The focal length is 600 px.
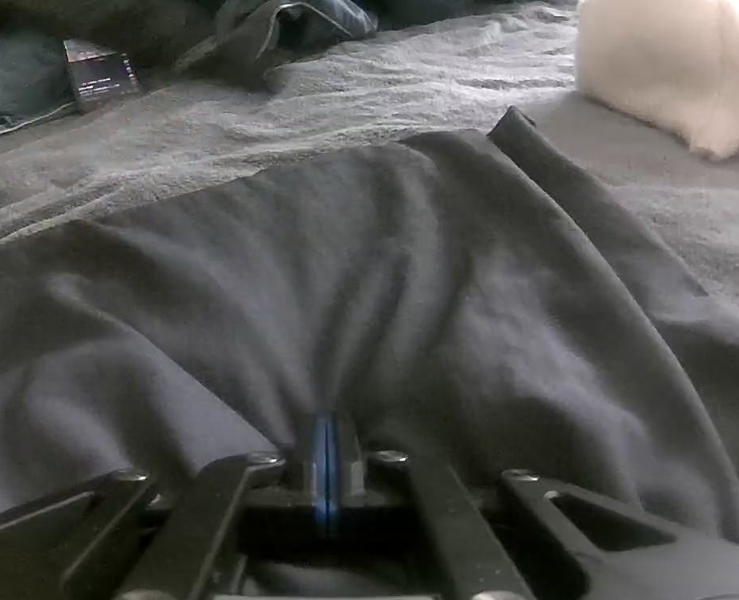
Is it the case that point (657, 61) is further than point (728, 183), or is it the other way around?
point (657, 61)

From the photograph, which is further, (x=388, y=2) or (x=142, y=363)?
(x=388, y=2)

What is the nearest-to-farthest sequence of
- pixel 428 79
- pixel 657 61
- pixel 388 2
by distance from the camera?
pixel 657 61 → pixel 428 79 → pixel 388 2

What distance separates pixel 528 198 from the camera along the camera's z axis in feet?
0.584

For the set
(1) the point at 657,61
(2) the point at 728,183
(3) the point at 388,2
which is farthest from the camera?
(3) the point at 388,2

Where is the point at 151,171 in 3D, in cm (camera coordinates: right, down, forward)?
(-12.3, -7.3, 32.1)

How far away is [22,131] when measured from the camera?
0.498 meters

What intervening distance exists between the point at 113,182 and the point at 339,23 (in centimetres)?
32.1

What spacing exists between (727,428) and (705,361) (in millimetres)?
19

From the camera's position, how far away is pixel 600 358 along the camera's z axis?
0.437ft

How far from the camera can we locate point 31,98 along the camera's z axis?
1.775 feet

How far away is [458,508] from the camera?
84mm

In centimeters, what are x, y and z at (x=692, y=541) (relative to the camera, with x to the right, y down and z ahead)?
(4.5, 3.3, 6.9)

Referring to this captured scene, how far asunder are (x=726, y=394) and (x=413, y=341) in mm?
80

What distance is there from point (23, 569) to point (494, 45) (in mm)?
561

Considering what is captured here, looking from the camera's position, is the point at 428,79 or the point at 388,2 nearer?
the point at 428,79

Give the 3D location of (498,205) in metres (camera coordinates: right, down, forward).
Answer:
(0.040, -0.029, 0.182)

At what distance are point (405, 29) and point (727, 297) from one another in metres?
0.535

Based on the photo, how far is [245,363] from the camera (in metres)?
0.150

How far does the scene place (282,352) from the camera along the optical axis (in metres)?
0.154

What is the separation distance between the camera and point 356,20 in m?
0.549

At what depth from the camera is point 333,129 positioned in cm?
35.6
